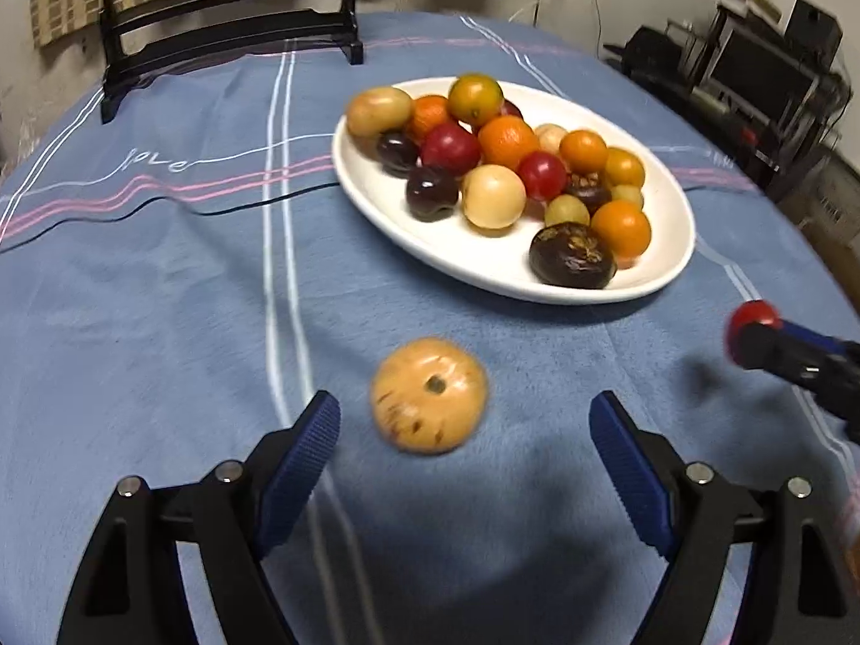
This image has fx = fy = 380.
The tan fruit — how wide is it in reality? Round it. 4 centimetres.
